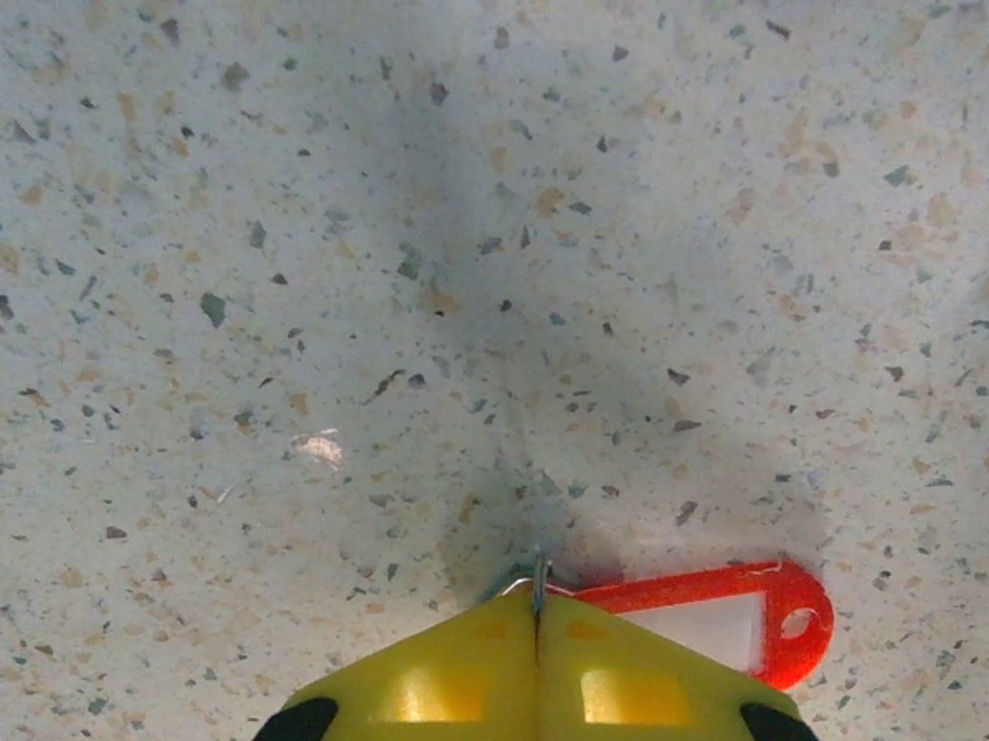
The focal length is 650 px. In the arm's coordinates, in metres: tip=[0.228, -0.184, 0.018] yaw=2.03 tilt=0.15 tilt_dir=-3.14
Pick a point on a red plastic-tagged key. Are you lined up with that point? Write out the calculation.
Red plastic-tagged key: pixel (710, 603)
Spot straight below the gripper: (533, 593)
Gap right in the picture ≈ 0.027 m
Gap up in the picture ≈ -0.001 m
Picture right, in the arm's axes = (cos(yaw), sin(yaw)) = (cos(2.03), sin(2.03)) = (-0.443, 0.896)
Picture up, in the arm's axes = (-sin(yaw), cos(yaw)) = (-0.896, -0.443)
Move = gap right × picture right + gap up × picture up = 0.027 × (-0.443, 0.896) + (-0.001) × (-0.896, -0.443) = (-0.011, 0.025) m
New position = tip + move = (0.228, -0.184) + (-0.011, 0.025) = (0.217, -0.159) m
Distance to move = √((-0.011)² + 0.025²) = 0.027 m
Lined up (within 0.02 m)? 0.027 ≥ 0.02, so no
